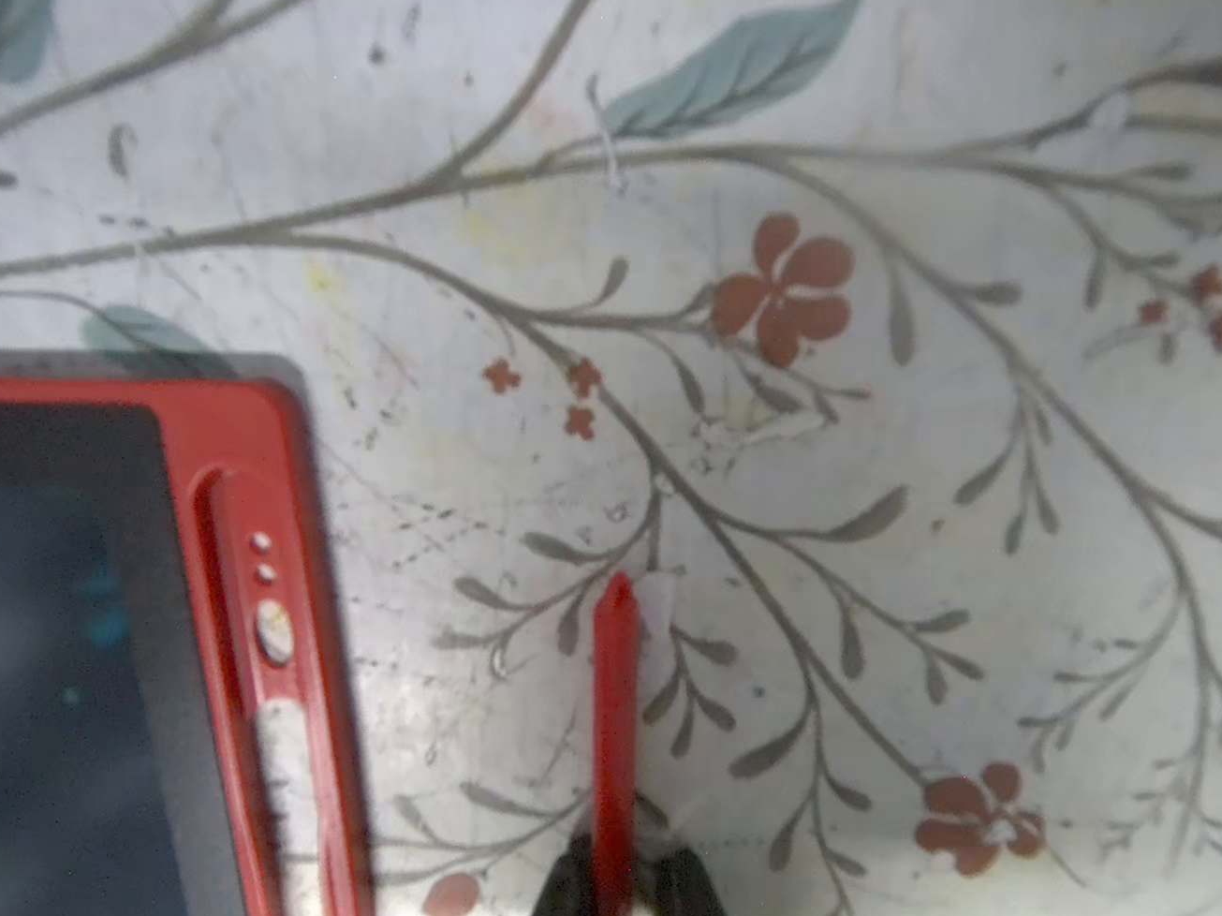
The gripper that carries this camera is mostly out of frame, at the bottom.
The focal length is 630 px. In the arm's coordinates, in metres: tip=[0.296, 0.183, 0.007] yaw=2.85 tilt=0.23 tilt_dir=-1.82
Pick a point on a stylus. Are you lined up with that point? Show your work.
Stylus: at (612, 717)
Spot straight below the gripper: (638, 888)
Offset right in the image ≈ -0.004 m
Offset up in the image ≈ 0.028 m
Image right, in the arm's axes = (cos(yaw), sin(yaw)) = (cos(2.85), sin(2.85)) = (-0.958, 0.287)
Image up, in the arm's axes = (-sin(yaw), cos(yaw)) = (-0.287, -0.958)
Move = offset right · image right + offset up · image up = -0.004 · (-0.958, 0.287) + 0.028 · (-0.287, -0.958) = (-0.004, -0.028) m
Goal = tip + move = (0.296, 0.183) + (-0.004, -0.028) = (0.292, 0.155) m
Distance to move = √((-0.004)² + (-0.028)²) = 0.028 m
Lined up (within 0.02 m)? 0.028 ≥ 0.02, so no
